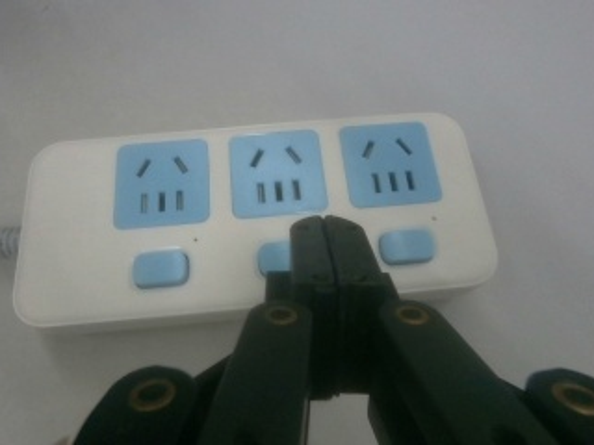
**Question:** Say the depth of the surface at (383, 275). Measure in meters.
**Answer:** 0.080m.

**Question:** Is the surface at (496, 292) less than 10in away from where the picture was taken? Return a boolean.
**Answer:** True

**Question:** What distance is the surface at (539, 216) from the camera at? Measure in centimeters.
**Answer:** 17.9cm.

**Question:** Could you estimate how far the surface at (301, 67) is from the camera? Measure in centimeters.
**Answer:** 20.3cm.

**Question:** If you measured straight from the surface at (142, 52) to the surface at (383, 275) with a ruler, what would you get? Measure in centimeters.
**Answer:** 18.4cm.

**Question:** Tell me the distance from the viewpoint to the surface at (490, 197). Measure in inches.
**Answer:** 7.1in.

